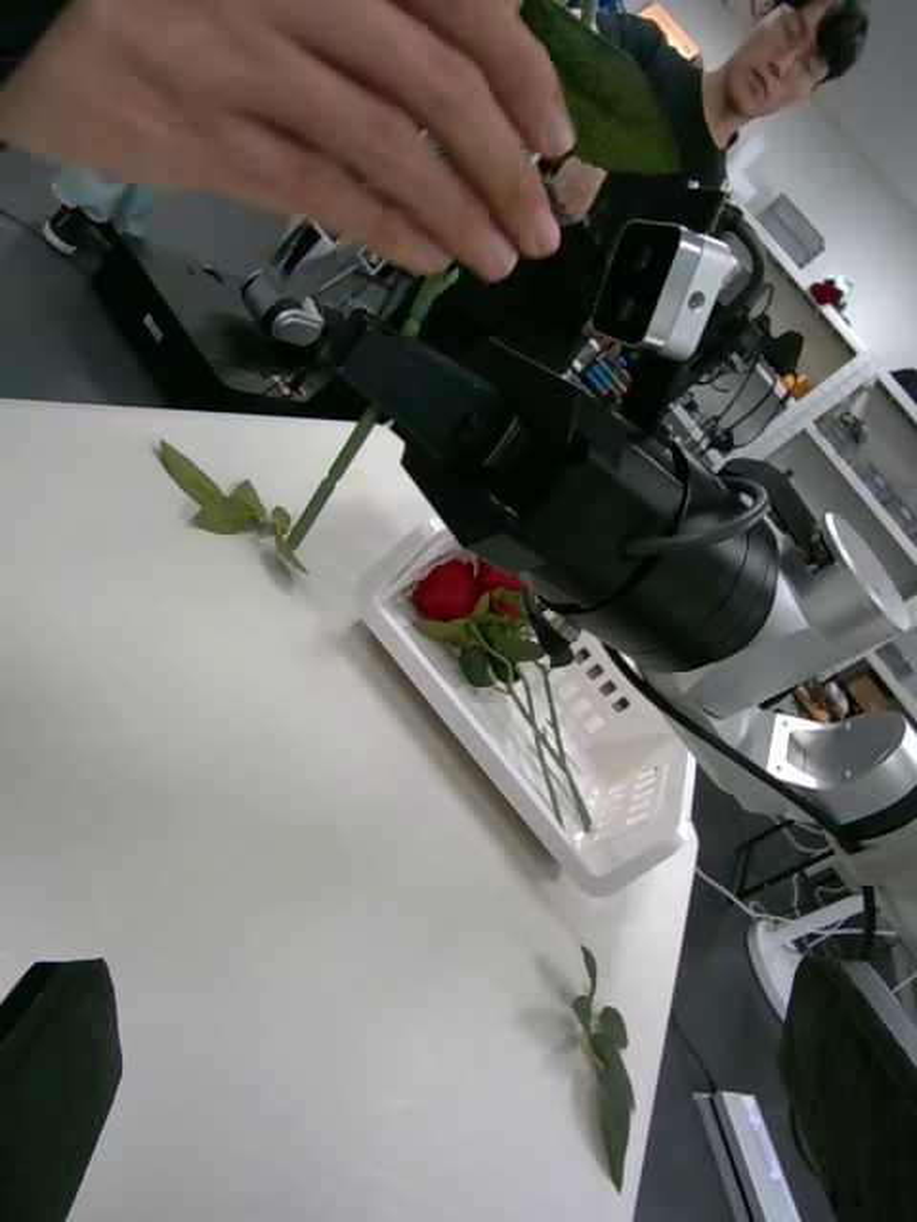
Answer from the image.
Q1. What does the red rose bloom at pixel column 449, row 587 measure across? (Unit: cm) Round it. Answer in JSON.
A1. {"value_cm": 7}

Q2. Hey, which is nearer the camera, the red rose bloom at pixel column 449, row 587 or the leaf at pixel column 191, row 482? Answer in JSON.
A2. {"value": "leaf"}

